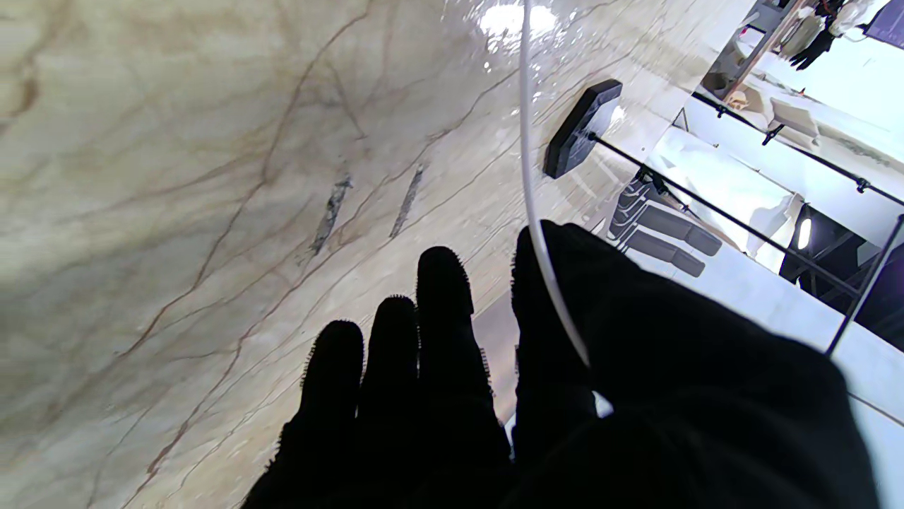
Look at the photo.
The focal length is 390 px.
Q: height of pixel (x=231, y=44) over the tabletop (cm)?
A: 0 centimetres.
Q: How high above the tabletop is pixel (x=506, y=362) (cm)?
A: 7 centimetres.
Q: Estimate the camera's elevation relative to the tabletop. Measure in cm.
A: 11 centimetres.
